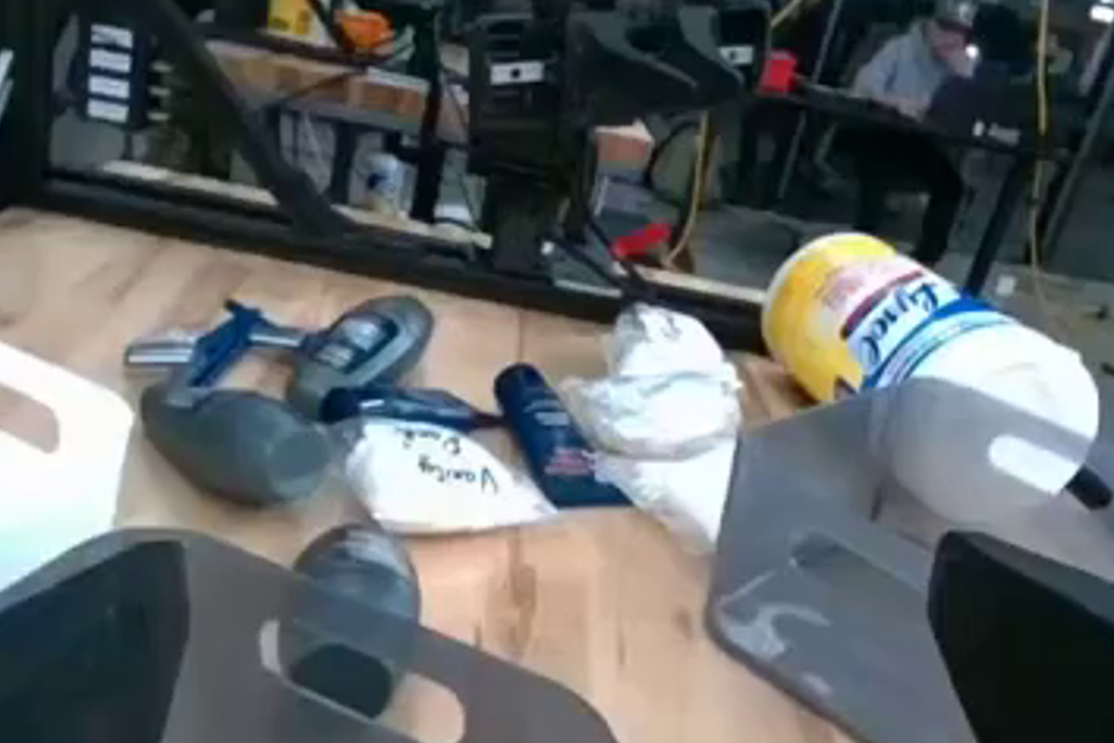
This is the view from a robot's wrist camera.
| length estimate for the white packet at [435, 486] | 8 centimeters |
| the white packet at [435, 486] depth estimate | 43 centimeters |
